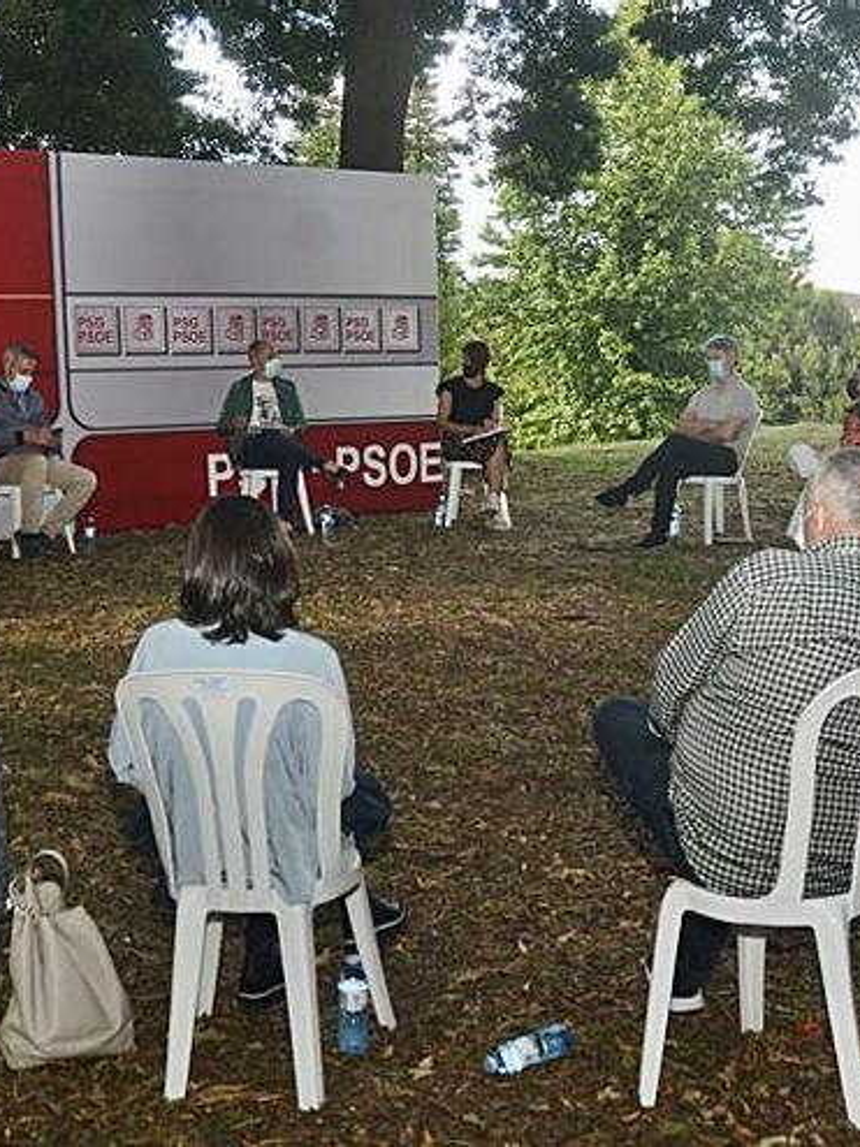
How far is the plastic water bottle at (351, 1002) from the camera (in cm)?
346.5
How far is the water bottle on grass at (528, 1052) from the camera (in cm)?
342.8
